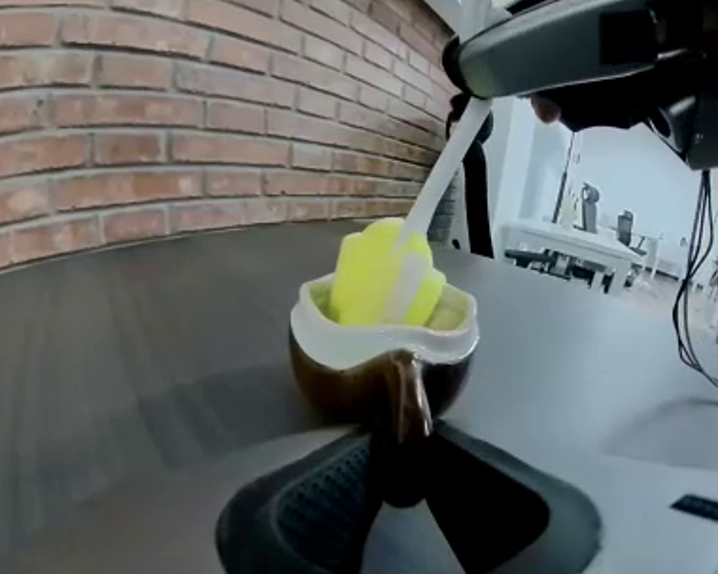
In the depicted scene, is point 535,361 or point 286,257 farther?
point 286,257

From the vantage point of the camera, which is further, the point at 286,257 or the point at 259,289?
the point at 286,257

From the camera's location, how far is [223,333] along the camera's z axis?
0.722ft

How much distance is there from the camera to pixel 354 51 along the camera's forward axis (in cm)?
57.3

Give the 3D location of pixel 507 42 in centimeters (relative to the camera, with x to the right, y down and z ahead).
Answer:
(4.6, -8.1, 6.8)

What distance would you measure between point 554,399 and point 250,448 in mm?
189

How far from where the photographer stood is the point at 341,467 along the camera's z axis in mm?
79

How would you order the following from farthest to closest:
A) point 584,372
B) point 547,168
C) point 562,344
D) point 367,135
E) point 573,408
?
point 547,168, point 367,135, point 562,344, point 584,372, point 573,408

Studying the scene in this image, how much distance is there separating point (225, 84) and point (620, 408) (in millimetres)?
671

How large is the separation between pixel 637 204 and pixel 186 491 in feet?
18.975

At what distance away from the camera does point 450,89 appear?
90.5 centimetres

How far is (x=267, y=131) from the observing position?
0.513 m

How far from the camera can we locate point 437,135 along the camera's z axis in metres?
0.937

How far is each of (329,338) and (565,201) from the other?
7.846 ft

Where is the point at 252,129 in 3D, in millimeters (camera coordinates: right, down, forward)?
(-208, -294, 491)

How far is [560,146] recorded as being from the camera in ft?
6.846

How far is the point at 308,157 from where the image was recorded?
0.604m

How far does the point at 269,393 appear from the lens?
166mm

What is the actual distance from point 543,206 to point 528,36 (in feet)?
9.242

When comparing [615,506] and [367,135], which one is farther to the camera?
[367,135]

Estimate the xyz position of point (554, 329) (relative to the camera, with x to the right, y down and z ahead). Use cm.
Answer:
(20.1, 4.6, 25.1)

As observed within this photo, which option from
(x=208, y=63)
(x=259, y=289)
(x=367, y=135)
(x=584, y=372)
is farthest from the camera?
(x=367, y=135)

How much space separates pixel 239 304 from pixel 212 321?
0.036 metres
